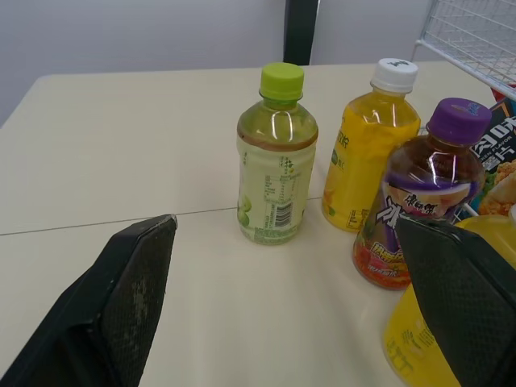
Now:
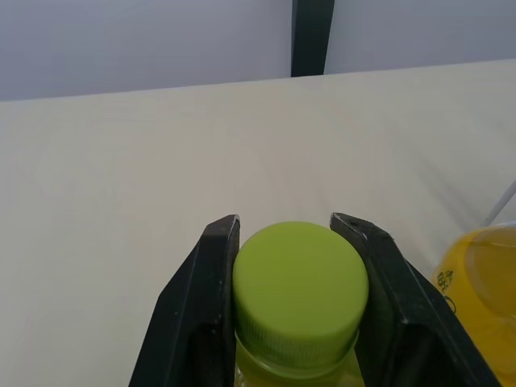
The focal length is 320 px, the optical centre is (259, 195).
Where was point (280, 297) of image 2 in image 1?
[266, 77]
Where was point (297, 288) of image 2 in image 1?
[271, 76]
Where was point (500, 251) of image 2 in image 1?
[360, 98]
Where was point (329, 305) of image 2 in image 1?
[281, 78]
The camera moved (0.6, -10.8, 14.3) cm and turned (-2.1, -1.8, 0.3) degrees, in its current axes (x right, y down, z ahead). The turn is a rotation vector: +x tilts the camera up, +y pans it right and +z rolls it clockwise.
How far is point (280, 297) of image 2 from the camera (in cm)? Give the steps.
Same point in image 1: (266, 77)
Lens distortion: small
Without the rotation = (266, 77) rotated by (2.1, 1.8, -0.3) degrees = (276, 63)
Shift in y = 63 - 297 = -234 px
Pixels from centre = 63 - 195 = -132 px
Depth = (focal length * move down - pixels from centre * move ahead) / shift = (320 * (-10.8) - (-132) * 14.3) / (-234) = (-3456 - (-1887.6)) / (-234) = -1568.4 / (-234) = 6.7 cm
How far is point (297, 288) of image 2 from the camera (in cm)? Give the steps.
Same point in image 1: (271, 76)
Lens distortion: small
Without the rotation = (271, 76) rotated by (2.1, 1.8, -0.3) degrees = (281, 62)
Shift in y = 62 - 288 = -226 px
Pixels from centre = 62 - 195 = -133 px
Depth = (focal length * move down - pixels from centre * move ahead) / shift = (320 * (-10.8) - (-133) * 14.3) / (-226) = (-3456 - (-1901.9)) / (-226) = -1554.1 / (-226) = 6.9 cm
